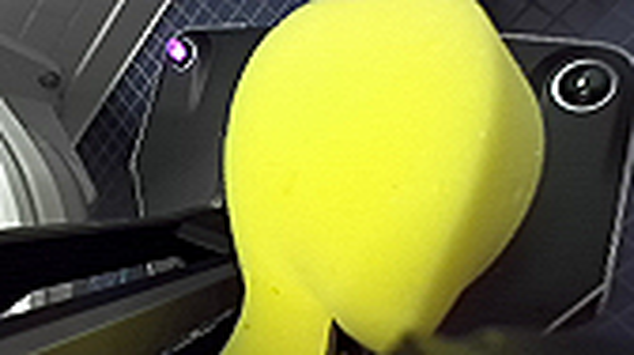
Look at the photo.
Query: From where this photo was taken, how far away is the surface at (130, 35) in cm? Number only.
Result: 94
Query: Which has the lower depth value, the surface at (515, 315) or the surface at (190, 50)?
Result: surface at (515, 315)
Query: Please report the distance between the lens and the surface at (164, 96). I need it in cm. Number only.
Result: 56
